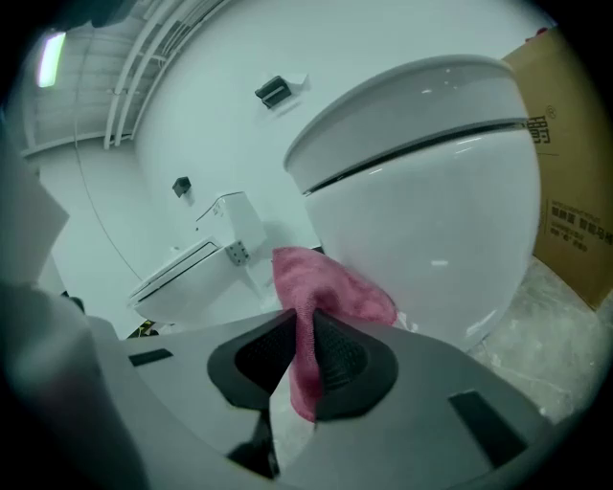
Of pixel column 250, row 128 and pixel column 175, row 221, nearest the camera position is pixel column 250, row 128.
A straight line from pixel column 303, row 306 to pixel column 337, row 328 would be 0.03 meters long.
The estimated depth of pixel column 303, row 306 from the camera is 0.10 meters.
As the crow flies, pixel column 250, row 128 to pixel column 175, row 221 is 1.28 meters.
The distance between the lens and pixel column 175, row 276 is 0.39 meters.
